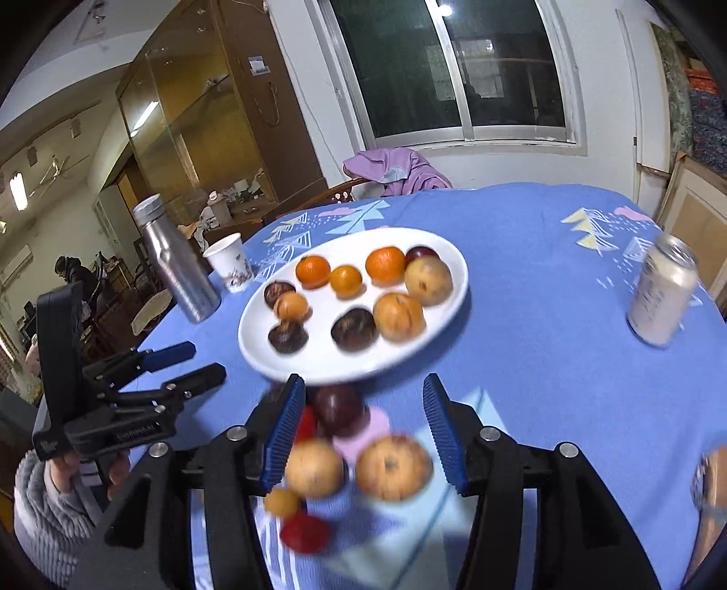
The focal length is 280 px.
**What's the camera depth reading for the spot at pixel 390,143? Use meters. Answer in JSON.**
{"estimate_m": 1.34}

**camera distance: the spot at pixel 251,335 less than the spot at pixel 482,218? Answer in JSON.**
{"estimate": true}

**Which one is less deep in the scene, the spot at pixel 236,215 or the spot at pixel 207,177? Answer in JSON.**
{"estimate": "spot at pixel 236,215"}

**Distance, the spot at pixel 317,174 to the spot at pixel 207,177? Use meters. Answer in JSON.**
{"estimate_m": 0.85}

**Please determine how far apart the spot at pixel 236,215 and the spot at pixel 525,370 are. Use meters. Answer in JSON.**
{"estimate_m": 1.44}

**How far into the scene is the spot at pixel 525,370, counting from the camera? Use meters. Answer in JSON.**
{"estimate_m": 0.20}

